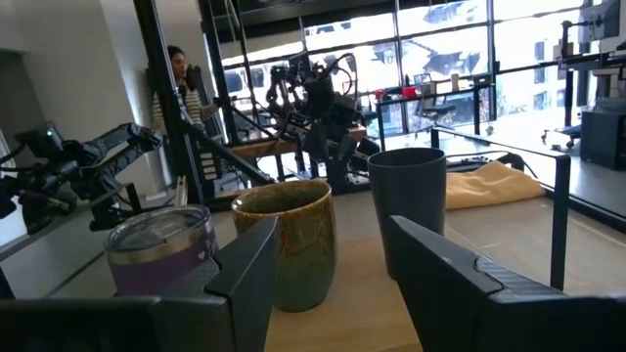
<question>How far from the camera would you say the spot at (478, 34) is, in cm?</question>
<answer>Close to 464.6 centimetres.</answer>
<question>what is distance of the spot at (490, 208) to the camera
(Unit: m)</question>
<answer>0.568 metres.</answer>
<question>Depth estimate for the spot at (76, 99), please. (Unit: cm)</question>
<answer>Roughly 403.5 centimetres from the viewpoint.</answer>
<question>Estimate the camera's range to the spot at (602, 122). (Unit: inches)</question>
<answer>It's roughly 120.3 inches from the lens.</answer>
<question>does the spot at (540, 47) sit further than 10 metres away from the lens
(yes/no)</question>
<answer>No.</answer>
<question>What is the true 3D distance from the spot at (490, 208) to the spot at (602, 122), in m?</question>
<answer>About 3.568 metres.</answer>
